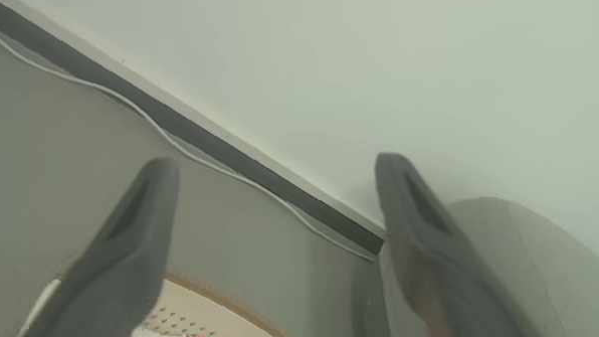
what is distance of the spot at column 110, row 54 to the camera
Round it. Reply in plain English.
The spot at column 110, row 54 is at a depth of 30 inches.
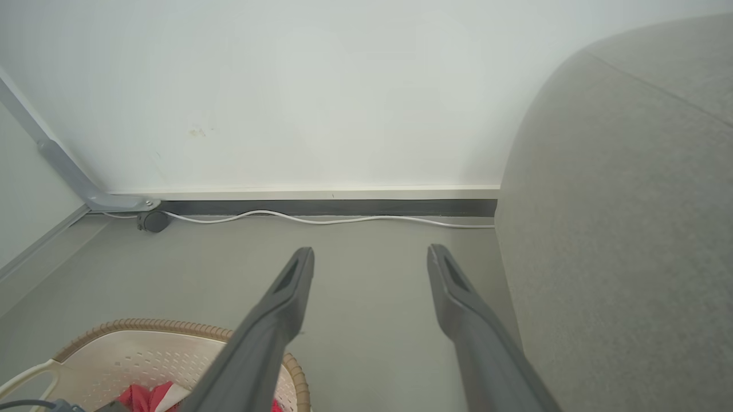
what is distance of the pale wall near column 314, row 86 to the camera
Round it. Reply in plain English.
The pale wall near column 314, row 86 is at a depth of 19 inches.
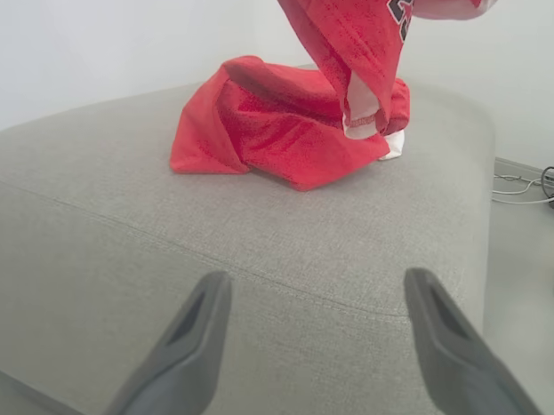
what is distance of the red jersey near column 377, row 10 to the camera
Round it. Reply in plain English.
The red jersey near column 377, row 10 is at a depth of 10 inches.
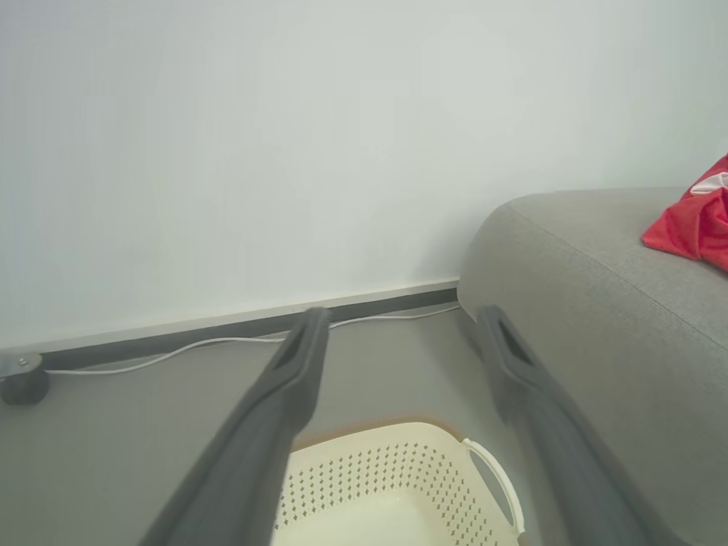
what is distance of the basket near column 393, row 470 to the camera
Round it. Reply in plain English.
The basket near column 393, row 470 is at a depth of 20 inches.
